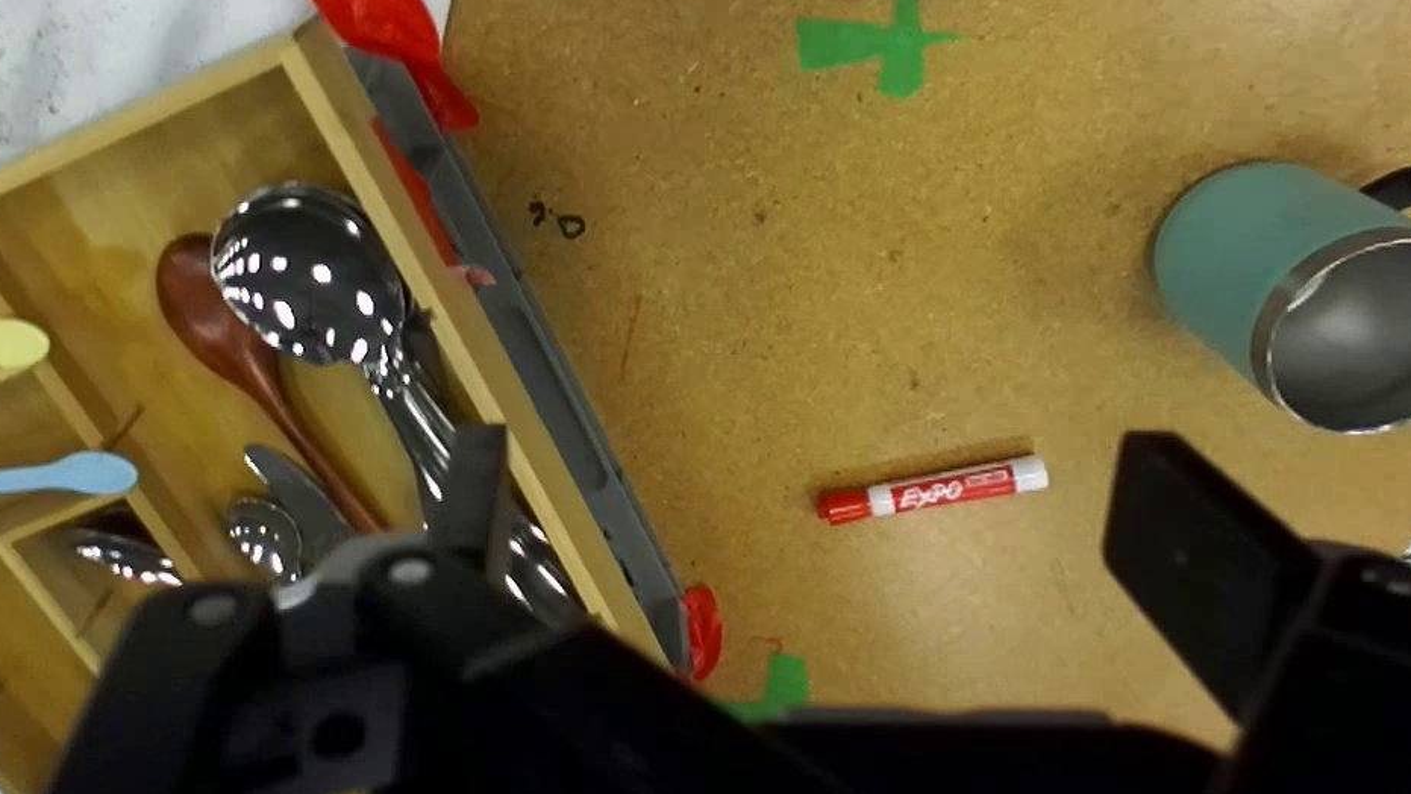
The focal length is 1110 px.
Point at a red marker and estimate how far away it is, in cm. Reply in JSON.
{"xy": [932, 491], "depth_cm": 59.4}
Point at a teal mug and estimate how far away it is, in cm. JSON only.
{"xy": [1254, 252], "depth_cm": 47.2}
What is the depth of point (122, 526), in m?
0.47
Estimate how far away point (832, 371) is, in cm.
58.2
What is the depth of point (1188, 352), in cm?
57.3
